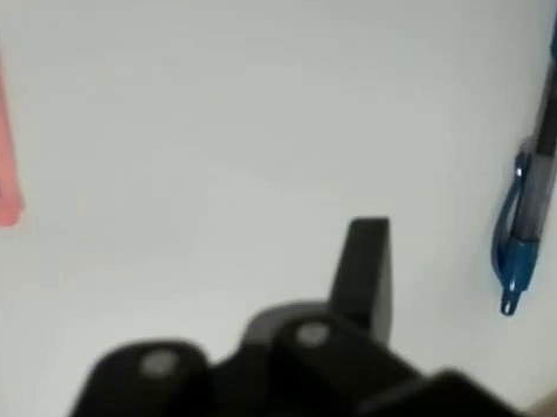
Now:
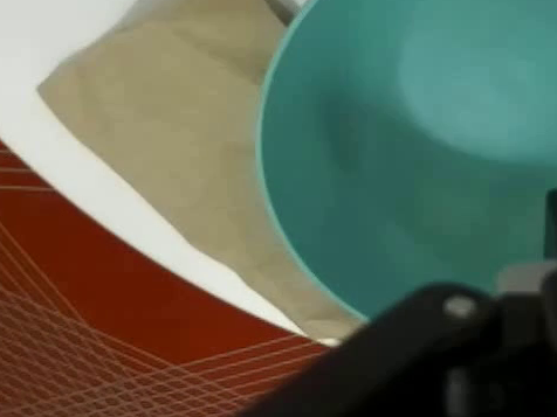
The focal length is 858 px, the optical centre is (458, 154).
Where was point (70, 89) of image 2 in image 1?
out of view
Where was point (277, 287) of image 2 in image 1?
out of view
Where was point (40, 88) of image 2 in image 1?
out of view
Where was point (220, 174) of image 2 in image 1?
out of view
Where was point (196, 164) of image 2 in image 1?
out of view
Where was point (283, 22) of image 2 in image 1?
out of view
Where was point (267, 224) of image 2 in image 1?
out of view
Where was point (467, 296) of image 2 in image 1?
on the gripper
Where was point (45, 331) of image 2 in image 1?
out of view
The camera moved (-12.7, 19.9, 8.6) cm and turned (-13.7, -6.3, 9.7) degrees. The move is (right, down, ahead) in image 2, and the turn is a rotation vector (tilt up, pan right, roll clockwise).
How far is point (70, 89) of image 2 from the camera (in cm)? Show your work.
In image 1: out of view, so can't triangulate
Depth ~ 32.9 cm
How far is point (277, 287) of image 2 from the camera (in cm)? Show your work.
In image 1: out of view, so can't triangulate
Depth ~ 37.8 cm
